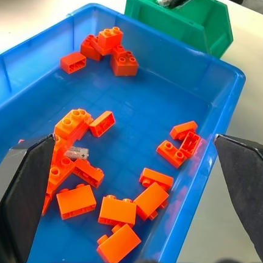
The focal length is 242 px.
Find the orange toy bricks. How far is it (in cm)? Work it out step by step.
Position in the image: (117, 210)
Edge pixels: (101, 208), (135, 213)
Size in pixels = sqrt((135 - 101)**2 + (213 - 208)**2) = 34 px
True size ~ 2.9 cm
Distance = focal length * true size / size in pixels = 242 * 2.9 / 34 = 20.6 cm
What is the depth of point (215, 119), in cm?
23.9
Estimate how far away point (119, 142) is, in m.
0.25
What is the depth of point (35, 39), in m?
0.25
